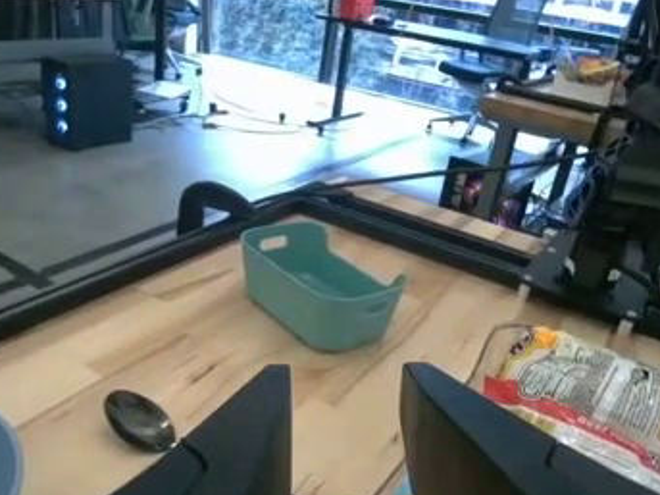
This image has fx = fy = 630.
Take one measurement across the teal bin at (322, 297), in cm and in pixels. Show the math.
Real span ≈ 15.7 cm
Edge pixels: (240, 240), (385, 328)
Span in pixels = sqrt((385 - 240)^2 + (328 - 240)^2) = 170 px
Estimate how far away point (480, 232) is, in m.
0.833
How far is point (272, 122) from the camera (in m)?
4.747
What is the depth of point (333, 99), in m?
5.095
